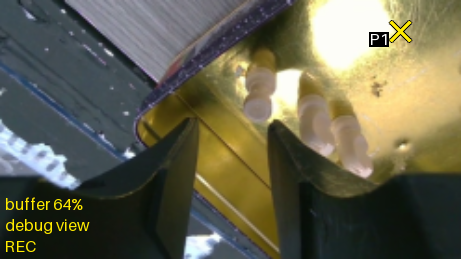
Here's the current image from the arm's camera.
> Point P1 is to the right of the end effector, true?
yes
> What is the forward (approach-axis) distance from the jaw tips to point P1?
4.0 cm
